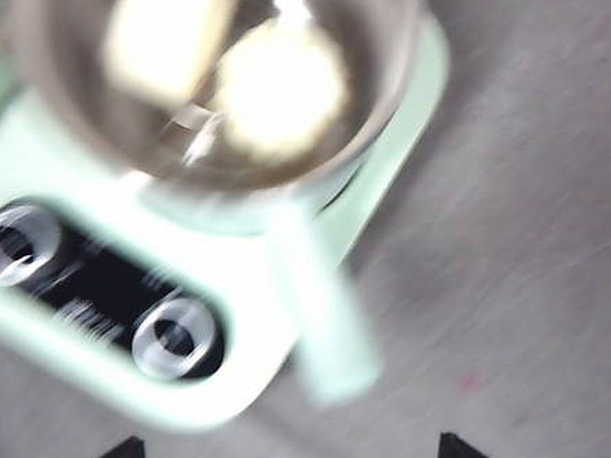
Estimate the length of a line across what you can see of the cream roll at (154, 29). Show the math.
Real span ≈ 4.6 cm
Edge pixels: (112, 15), (220, 51)
Span in the image = √((220 - 112)² + (51 - 15)²) = 114 px
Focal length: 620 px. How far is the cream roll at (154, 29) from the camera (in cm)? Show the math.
Depth = focal length × real span / span in the image = 620 × 4.6 / 114 = 25.0 cm
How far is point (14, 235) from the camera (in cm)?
29.0
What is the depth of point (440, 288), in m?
0.375
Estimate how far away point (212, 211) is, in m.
0.243
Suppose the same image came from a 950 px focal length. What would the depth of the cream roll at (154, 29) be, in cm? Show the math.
Depth = focal length × real span / span in the image = 950 × 4.6 / 114 = 38.3 cm
